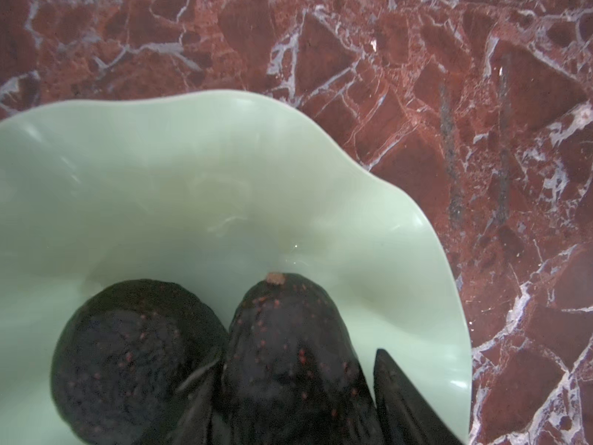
### If I'm looking through this camera, how far away is the surface at (x=502, y=123)?
The depth at the surface at (x=502, y=123) is 7.2 in.

### Depth reading at the surface at (x=76, y=339)?
The surface at (x=76, y=339) lies at roughly 3.5 in from the camera.

### Please tell me the depth of the surface at (x=566, y=198) as seen from the camera.
From where the picture was taken, the surface at (x=566, y=198) is about 7.8 in away.

### what is distance between the surface at (x=473, y=250) and the surface at (x=479, y=87)
Measured in 3D, the distance from the surface at (x=473, y=250) to the surface at (x=479, y=87) is 4.4 in.

### What's the depth of the surface at (x=473, y=250) in this frame?
From where the picture was taken, the surface at (x=473, y=250) is about 7.2 in away.

### Assess if the surface at (x=208, y=54) is at a larger distance from the camera than the surface at (x=479, y=87). Yes or no?
No.

### depth of the surface at (x=86, y=90)
The depth at the surface at (x=86, y=90) is 5.2 in.

